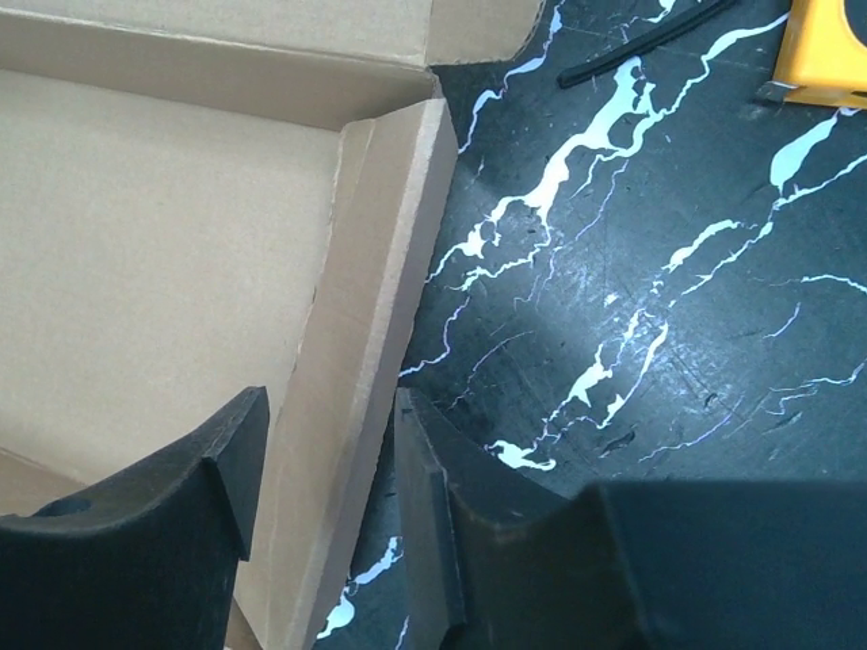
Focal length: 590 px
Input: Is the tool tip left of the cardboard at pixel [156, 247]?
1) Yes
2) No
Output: 2
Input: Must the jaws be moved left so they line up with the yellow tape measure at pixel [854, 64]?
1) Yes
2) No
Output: 2
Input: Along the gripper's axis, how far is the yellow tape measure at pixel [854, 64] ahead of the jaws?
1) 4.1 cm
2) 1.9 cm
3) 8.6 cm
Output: 3
